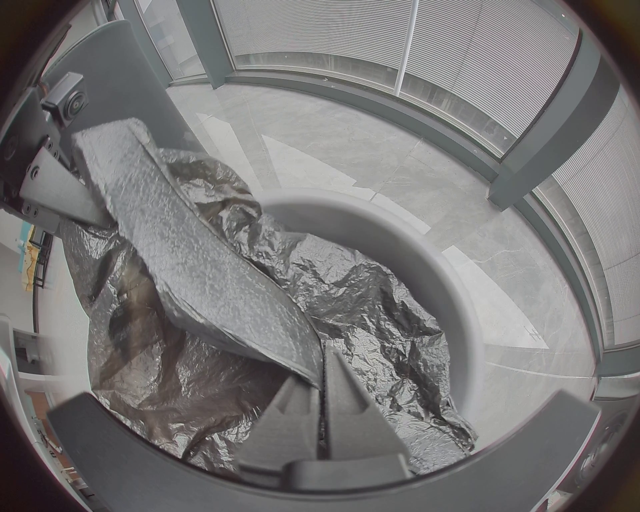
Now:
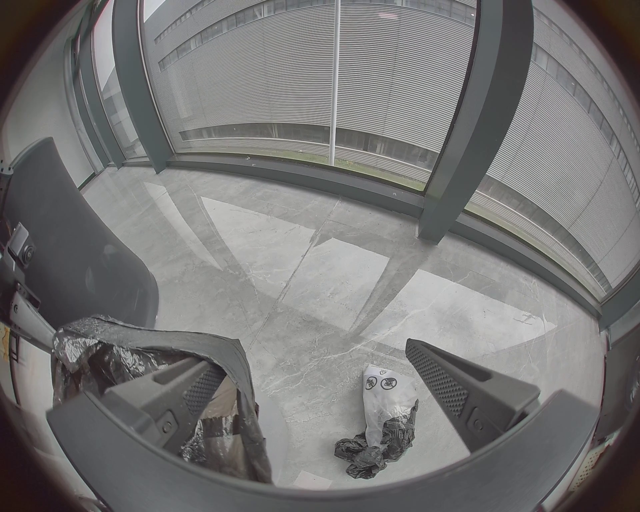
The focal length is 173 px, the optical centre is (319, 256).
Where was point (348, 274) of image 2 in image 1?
[425, 208]
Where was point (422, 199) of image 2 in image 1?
[498, 166]
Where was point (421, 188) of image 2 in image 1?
[499, 155]
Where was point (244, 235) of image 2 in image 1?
[325, 150]
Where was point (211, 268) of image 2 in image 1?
[290, 174]
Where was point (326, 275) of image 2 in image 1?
[406, 203]
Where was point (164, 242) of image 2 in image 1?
[232, 147]
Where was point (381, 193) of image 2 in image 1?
[463, 146]
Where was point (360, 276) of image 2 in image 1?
[436, 213]
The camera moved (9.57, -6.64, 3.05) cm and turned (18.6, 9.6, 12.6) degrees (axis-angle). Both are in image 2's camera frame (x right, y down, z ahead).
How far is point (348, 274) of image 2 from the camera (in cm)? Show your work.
Same point in image 1: (425, 208)
Lens distortion: too large to triangulate
Depth ≈ 36.1 cm
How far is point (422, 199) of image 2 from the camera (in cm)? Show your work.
Same point in image 1: (498, 166)
Lens distortion: too large to triangulate
Depth ≈ 46.6 cm
